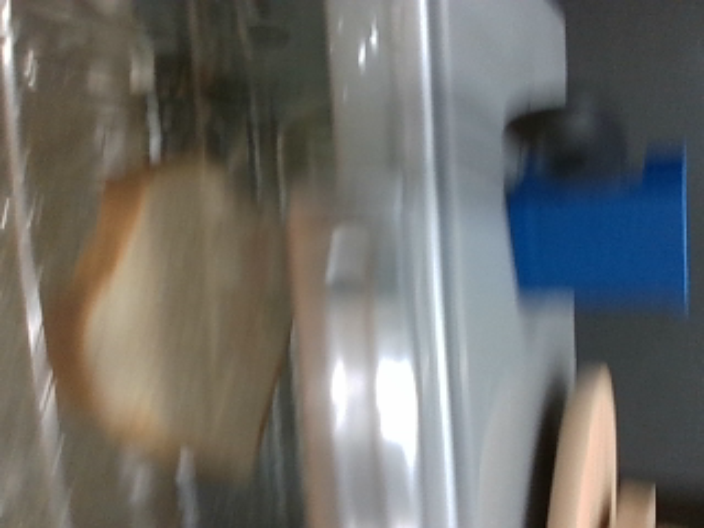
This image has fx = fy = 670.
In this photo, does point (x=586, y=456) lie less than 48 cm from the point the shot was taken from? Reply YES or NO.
YES
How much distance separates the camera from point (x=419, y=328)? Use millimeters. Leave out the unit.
165
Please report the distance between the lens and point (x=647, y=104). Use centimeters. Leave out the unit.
44.5
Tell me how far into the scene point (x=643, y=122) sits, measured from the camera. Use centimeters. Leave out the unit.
44.6
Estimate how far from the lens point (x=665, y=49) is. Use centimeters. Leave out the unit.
43.9
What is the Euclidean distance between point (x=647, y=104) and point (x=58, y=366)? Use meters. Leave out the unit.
0.394
